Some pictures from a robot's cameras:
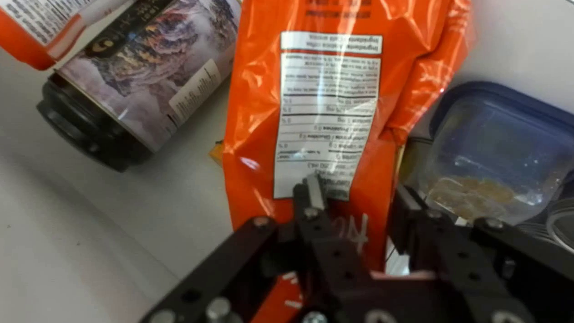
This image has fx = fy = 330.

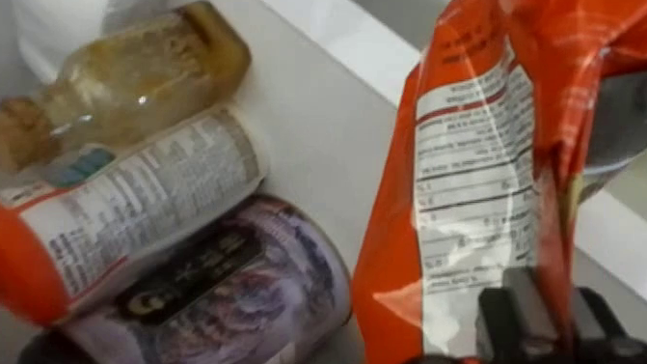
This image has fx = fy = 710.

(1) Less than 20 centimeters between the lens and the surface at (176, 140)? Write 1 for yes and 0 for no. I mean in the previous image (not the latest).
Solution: 0
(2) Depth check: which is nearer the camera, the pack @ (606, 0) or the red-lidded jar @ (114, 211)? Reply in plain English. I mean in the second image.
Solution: Pretty sure it's the pack.
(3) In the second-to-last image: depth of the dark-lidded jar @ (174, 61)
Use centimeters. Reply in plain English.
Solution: The dark-lidded jar @ (174, 61) sits about 26.1 centimeters away.
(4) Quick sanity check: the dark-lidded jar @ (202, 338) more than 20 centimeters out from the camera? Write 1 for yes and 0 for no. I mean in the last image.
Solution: 1
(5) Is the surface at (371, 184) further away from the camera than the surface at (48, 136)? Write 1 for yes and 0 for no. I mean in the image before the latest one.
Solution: 0
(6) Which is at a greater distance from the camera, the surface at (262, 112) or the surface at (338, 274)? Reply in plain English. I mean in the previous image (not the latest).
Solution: The more distant is the surface at (262, 112).
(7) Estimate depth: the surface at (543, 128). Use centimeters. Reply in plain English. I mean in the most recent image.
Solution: About 14.6 centimeters from the camera.
